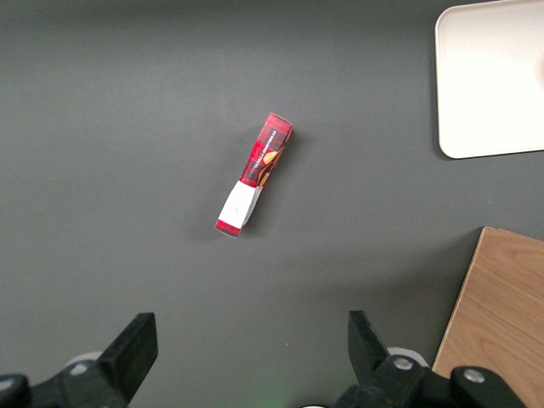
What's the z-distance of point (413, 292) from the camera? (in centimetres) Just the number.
65.5

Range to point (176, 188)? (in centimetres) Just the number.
63.8

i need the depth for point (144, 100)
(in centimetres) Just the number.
61.7

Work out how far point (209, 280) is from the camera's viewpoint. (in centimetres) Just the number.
66.1

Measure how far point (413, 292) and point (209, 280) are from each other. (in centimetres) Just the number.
40.8

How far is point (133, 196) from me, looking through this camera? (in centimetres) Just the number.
64.2

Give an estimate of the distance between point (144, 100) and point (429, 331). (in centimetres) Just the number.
72.1

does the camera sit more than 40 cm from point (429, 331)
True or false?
true

